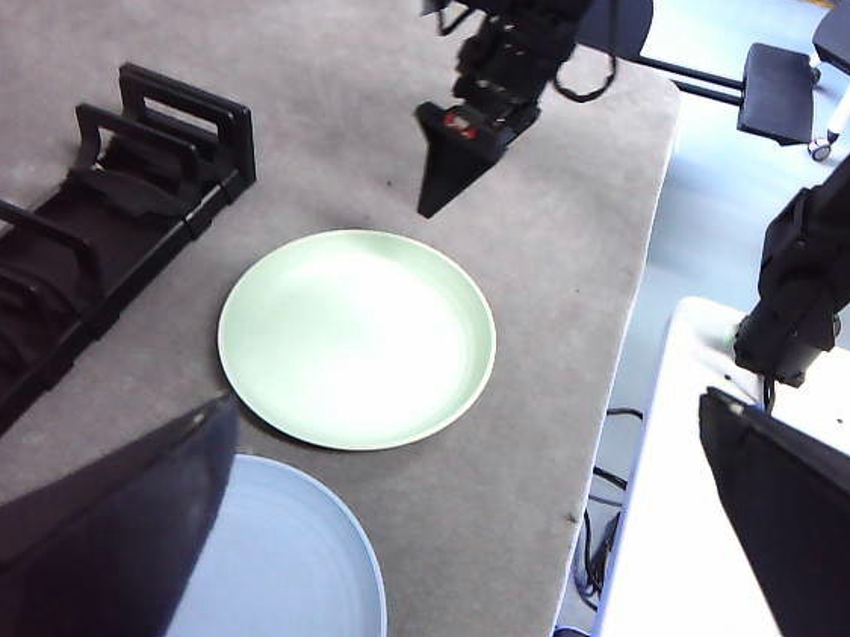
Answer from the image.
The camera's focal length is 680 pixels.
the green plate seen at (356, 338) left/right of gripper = left
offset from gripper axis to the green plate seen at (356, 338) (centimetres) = left 9 / down 16
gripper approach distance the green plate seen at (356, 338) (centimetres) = 36
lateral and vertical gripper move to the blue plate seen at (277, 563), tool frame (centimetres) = left 11 / down 23
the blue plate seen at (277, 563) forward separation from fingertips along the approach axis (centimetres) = 21
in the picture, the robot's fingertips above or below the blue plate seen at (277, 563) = above
